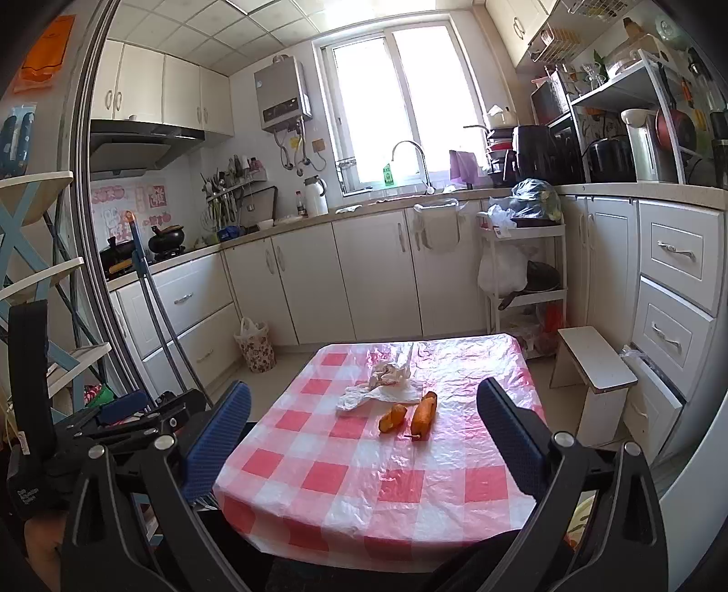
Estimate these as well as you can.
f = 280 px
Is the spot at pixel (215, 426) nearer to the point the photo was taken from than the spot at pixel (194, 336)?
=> yes
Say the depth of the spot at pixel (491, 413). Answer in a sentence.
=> The camera is separated from the spot at pixel (491, 413) by 94 mm.
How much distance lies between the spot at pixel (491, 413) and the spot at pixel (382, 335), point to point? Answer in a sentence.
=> Measured point to point, the spot at pixel (491, 413) and the spot at pixel (382, 335) are 1425 mm apart.
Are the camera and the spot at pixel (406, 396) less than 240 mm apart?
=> no
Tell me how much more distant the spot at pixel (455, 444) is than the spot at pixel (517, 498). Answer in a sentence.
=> The distance from the camera to the spot at pixel (455, 444) exceeds that to the spot at pixel (517, 498) by 121 mm.
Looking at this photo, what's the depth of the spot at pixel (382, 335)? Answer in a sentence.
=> The distance between the lens and the spot at pixel (382, 335) is 1512 mm.
